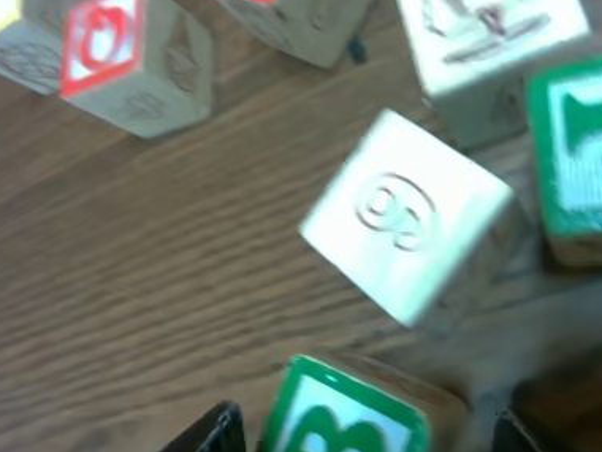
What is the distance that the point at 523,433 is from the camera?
74 mm

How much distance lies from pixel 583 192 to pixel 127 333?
134 mm

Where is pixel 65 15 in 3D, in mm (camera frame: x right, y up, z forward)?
(-80, 73, 191)

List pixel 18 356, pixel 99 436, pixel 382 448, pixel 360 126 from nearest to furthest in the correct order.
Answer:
pixel 382 448
pixel 360 126
pixel 99 436
pixel 18 356

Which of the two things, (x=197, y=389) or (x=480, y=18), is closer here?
(x=480, y=18)

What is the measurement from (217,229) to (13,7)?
0.099 meters

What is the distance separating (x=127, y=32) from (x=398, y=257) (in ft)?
0.329

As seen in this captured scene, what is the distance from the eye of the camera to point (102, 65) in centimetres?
14.6

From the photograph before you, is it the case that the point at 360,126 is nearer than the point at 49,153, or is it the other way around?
the point at 360,126

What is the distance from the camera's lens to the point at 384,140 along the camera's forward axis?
0.098m

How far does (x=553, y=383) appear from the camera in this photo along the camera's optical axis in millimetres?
98

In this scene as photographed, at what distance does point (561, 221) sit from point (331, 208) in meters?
0.042

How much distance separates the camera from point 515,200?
0.088 m

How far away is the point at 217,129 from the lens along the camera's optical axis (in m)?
0.162

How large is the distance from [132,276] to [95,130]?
0.193 ft

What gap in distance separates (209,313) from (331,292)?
3.8cm

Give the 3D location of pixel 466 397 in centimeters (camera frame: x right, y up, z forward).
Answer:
(3.6, -3.7, 10.7)

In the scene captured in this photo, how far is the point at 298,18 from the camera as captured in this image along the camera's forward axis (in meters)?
0.127

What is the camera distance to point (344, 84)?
5.59 inches

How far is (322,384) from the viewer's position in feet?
0.300

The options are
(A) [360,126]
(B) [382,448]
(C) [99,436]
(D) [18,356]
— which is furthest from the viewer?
(D) [18,356]

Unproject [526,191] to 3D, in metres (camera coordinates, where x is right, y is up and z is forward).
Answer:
(0.051, 0.008, 0.110)

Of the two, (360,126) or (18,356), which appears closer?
(360,126)
